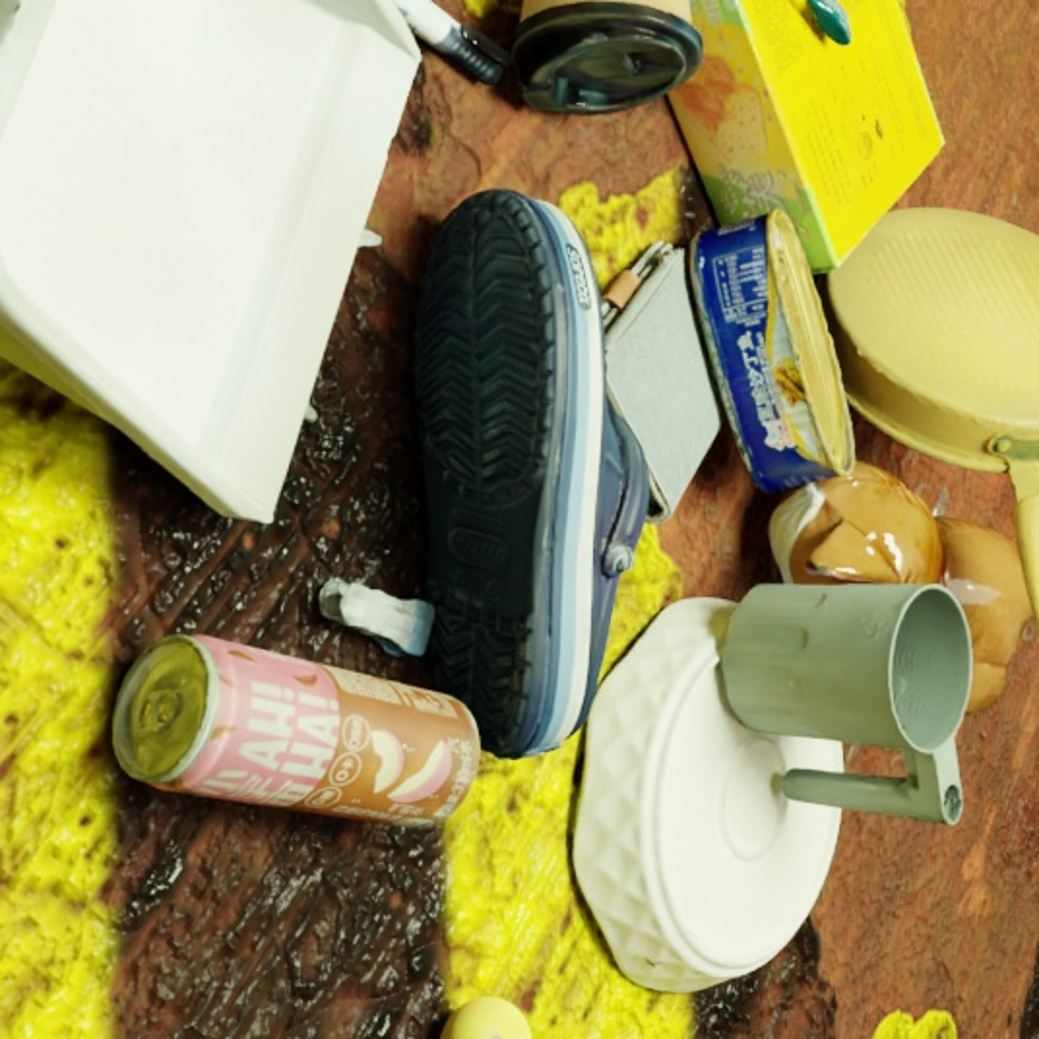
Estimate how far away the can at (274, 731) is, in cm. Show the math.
Edge pixels: (116, 694), (473, 779)
Actual span ≈ 14.6 cm
Apparent span = sqrt((473 - 116)^2 + (779 - 694)^2) = 367 px
Focal length ≈ 1780 px
Depth = focal length * actual span / apparent span = 1780 * 14.6 / 367 = 70.8 cm
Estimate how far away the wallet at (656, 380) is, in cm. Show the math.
Edge pixels: (624, 271), (673, 514)
Actual span ≈ 12.7 cm
Apparent span = sqrt((673 - 624)^2 + (514 - 271)^2) = 248 px
Depth = focal length * actual span / apparent span = 1780 * 12.7 / 248 = 91.2 cm
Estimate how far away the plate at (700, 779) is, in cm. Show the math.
Edge pixels: (725, 598), (673, 992)
Actual span ≈ 21.1 cm
Apparent span = sqrt((725 - 673)^2 + (992 - 598)^2) = 397 px
Depth = focal length * actual span / apparent span = 1780 * 21.1 / 397 = 94.6 cm
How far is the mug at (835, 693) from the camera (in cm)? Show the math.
Edge pixels: (719, 688), (970, 688)
Actual span ≈ 12.9 cm
Apparent span = 970 - 719 = 251 px
Depth = focal length * actual span / apparent span = 1780 * 12.9 / 251 = 91.5 cm
